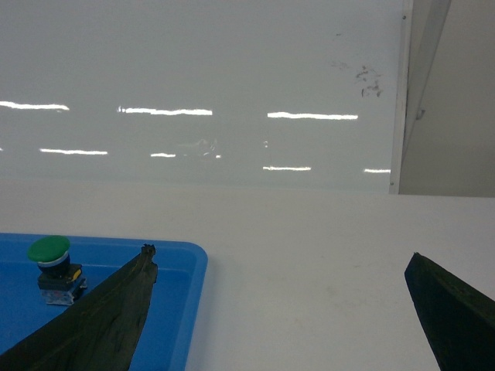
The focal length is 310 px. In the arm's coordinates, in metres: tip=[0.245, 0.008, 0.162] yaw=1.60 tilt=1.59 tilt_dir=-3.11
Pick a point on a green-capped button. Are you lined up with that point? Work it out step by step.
Green-capped button: at (50, 247)
Going straight down, the gripper lands: below the image
Gap right in the image: about -0.221 m
Gap up in the image: about 0.171 m
Image right, in the arm's axes = (cos(yaw), sin(yaw)) = (cos(1.60), sin(1.60)) = (-0.029, 1.000)
Image up, in the arm's axes = (-sin(yaw), cos(yaw)) = (-1.000, -0.029)
Move = gap right * image right + gap up * image up = -0.221 * (-0.029, 1.000) + 0.171 * (-1.000, -0.029) = (-0.165, -0.226) m
New position = tip + move = (0.245, 0.008) + (-0.165, -0.226) = (0.080, -0.218) m
Length of the move = sqrt((-0.165)^2 + (-0.226)^2) = 0.280 m
Lined up (within 0.02 m)? 0.280 >= 0.02, so no
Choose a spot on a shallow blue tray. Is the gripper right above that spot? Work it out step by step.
Shallow blue tray: at (162, 349)
Going straight down, the gripper lands: below the image
Gap right in the image: about -0.099 m
Gap up in the image: about 0.117 m
Image right, in the arm's axes = (cos(yaw), sin(yaw)) = (cos(1.60), sin(1.60)) = (-0.029, 1.000)
Image up, in the arm's axes = (-sin(yaw), cos(yaw)) = (-1.000, -0.029)
Move = gap right * image right + gap up * image up = -0.099 * (-0.029, 1.000) + 0.117 * (-1.000, -0.029) = (-0.114, -0.102) m
New position = tip + move = (0.245, 0.008) + (-0.114, -0.102) = (0.131, -0.094) m
Length of the move = sqrt((-0.114)^2 + (-0.102)^2) = 0.153 m
Lined up (within 0.02 m)? 0.153 >= 0.02, so no
